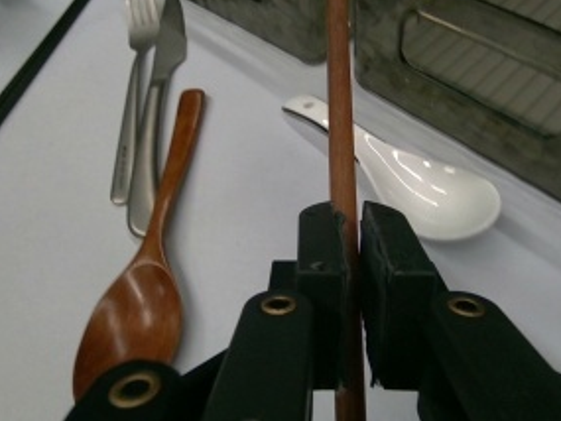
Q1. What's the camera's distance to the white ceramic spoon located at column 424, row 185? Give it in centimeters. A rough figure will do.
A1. Estimated at 19cm.

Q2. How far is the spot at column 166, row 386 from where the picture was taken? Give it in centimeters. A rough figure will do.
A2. Around 6cm.

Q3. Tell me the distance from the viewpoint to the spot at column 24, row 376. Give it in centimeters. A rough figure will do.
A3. 19cm or so.

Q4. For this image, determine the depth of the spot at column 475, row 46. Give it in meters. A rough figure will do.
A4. 0.17m or so.

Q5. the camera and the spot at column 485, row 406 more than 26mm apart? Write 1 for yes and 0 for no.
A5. 1

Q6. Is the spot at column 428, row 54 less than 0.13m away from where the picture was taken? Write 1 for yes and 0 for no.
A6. 0

